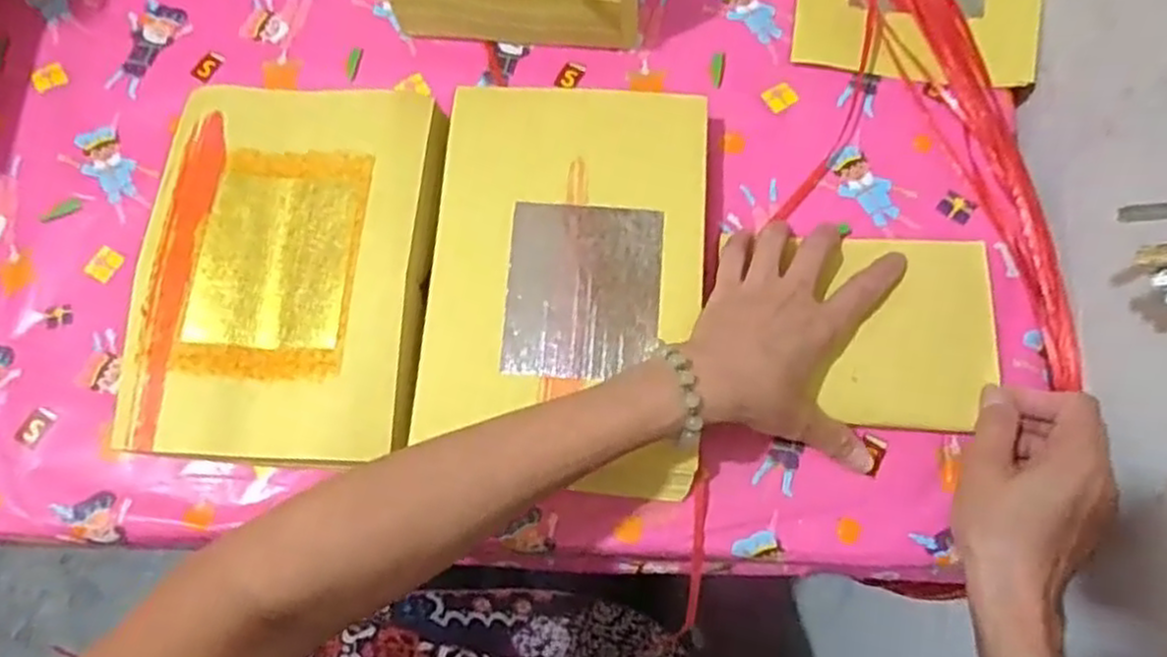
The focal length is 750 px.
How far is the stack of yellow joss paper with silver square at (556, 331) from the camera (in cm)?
45.4
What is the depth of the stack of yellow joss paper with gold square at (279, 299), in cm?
45.4
